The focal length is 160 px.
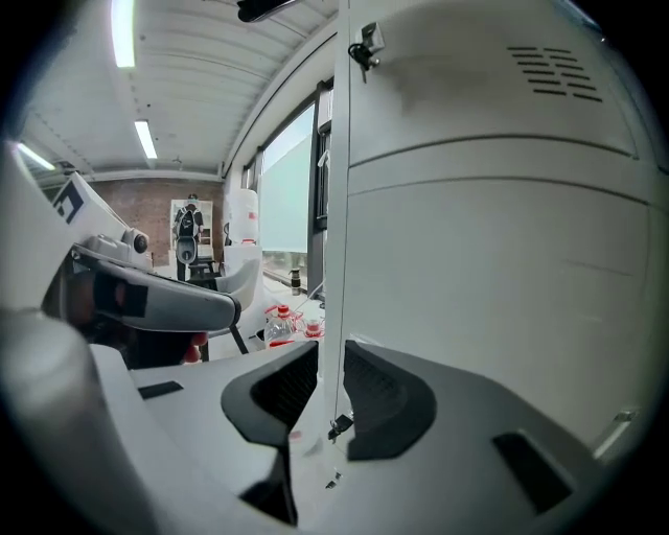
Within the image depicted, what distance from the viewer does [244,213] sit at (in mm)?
1220

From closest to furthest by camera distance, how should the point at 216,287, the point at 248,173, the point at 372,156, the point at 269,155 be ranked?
the point at 372,156, the point at 216,287, the point at 269,155, the point at 248,173

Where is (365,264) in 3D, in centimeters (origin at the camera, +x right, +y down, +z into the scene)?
(3.1, 0.0, 14.6)

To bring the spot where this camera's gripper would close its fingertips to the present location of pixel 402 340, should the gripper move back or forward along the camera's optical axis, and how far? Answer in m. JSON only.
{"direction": "forward", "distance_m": 0.022}

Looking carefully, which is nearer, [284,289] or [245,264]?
[245,264]

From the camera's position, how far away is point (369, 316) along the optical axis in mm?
146

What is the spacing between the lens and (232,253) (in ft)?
4.06

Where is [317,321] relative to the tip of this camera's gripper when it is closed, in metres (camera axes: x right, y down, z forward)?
(-0.067, 0.220, 0.631)

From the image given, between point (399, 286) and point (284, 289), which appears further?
point (284, 289)

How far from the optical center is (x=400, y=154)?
0.357 feet

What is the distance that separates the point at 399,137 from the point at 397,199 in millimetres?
56

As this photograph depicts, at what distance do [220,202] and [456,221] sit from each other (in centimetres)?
483.8

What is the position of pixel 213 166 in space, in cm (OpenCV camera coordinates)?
(-304.2, -252.9, 308.6)

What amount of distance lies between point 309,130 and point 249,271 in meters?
1.62

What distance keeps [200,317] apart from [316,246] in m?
1.26

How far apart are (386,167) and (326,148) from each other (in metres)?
1.35

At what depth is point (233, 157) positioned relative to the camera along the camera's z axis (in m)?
2.65

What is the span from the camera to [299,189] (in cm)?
156.4

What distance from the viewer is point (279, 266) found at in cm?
220.2

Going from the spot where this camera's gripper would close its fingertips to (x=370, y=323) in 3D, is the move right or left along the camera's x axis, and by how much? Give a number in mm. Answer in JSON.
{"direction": "right", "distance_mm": 44}

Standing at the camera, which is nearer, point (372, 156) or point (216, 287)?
point (372, 156)

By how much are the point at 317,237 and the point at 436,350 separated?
1257mm

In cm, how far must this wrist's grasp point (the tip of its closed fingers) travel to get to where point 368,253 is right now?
8.3

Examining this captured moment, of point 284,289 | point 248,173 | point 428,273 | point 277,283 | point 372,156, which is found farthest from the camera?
point 248,173

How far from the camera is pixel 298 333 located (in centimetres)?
69.9

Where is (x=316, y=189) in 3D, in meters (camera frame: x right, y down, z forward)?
(-0.137, -0.639, 1.256)

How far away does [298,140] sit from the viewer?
1587 mm
